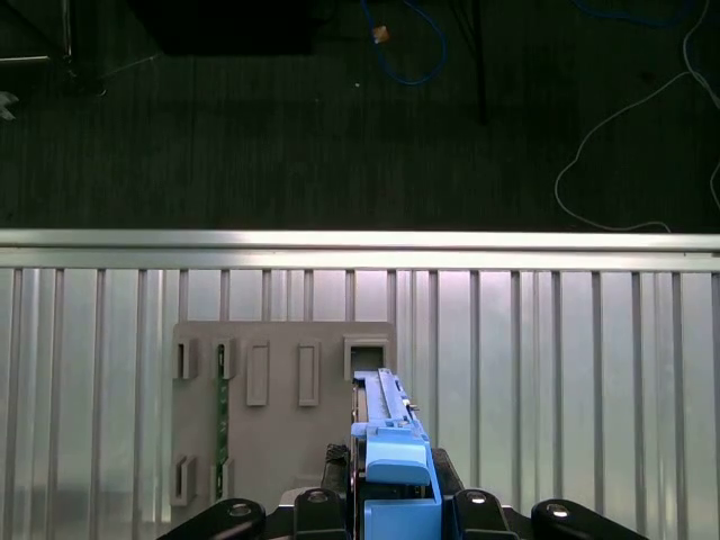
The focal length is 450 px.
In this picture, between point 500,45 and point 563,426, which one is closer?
point 563,426

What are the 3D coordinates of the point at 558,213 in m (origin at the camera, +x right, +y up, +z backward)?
(0.571, 0.180, -1.277)

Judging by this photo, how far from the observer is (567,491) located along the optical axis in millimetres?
422

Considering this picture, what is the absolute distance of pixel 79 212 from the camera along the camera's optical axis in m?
1.243

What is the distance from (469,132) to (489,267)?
3.142 ft

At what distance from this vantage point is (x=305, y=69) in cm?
127.3

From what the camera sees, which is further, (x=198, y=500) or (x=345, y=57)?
(x=345, y=57)

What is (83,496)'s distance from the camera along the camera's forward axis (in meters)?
0.412

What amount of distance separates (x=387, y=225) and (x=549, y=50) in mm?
708

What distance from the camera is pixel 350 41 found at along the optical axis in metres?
1.278

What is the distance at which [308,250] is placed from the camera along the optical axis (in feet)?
1.399

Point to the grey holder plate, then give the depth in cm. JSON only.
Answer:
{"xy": [280, 415], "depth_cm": 40.8}

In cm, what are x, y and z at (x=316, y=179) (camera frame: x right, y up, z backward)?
(-12.4, 27.3, -126.1)

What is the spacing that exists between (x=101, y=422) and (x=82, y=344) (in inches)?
2.97

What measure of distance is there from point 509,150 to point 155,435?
1180 mm

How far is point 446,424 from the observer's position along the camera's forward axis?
1.386 ft

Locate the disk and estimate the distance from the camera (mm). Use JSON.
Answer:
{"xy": [389, 441], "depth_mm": 127}

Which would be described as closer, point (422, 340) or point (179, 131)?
point (422, 340)

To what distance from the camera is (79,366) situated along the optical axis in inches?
16.41
